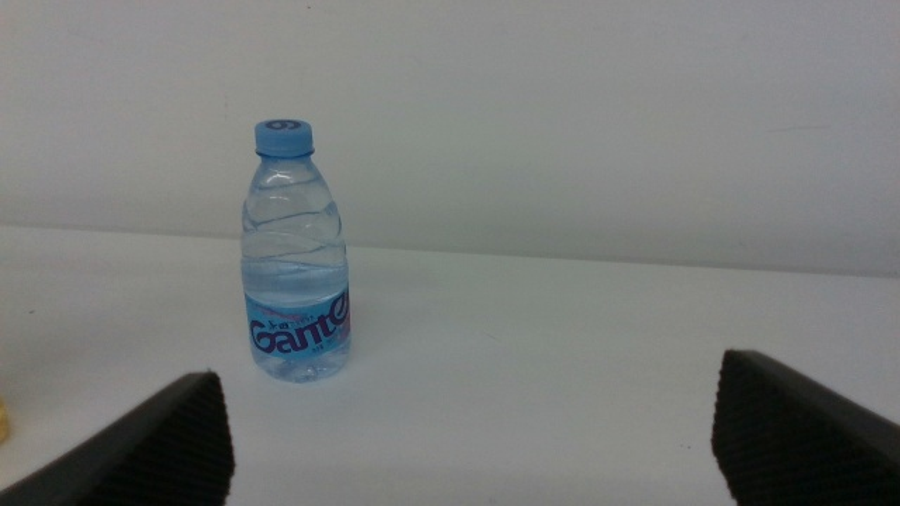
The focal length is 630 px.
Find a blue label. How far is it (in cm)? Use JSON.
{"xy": [296, 332], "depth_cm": 40.8}
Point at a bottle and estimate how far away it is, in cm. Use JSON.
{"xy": [291, 241], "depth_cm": 38.8}
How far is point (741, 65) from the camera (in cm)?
56.9
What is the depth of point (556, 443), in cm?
38.9
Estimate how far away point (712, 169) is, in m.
0.615
